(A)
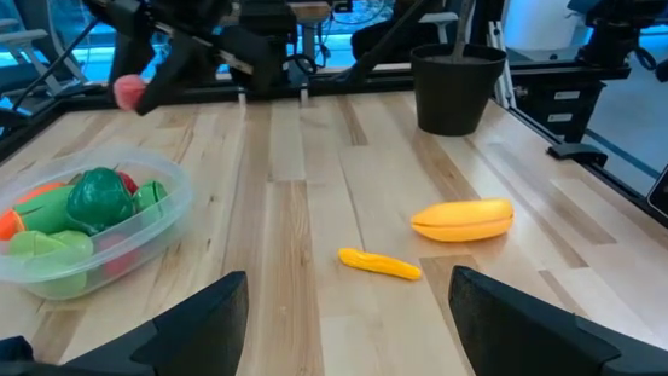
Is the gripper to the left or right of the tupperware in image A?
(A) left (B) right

(B) right

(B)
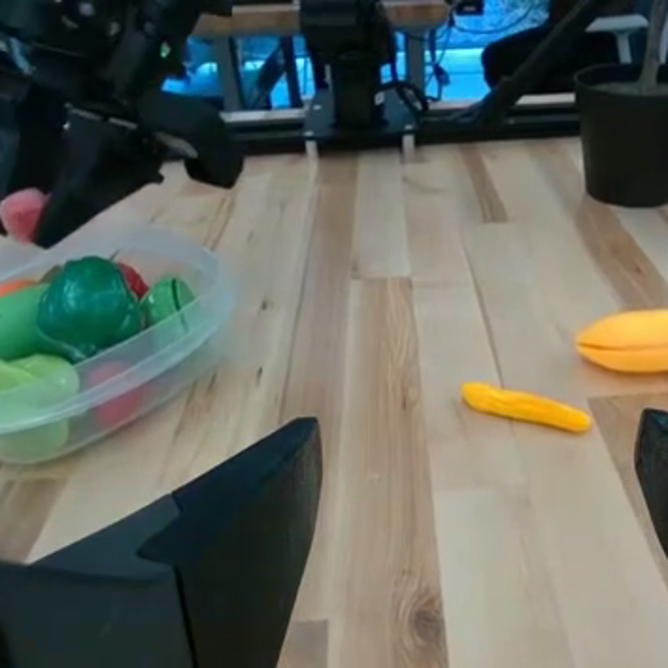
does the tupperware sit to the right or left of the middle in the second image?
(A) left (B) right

(A) left

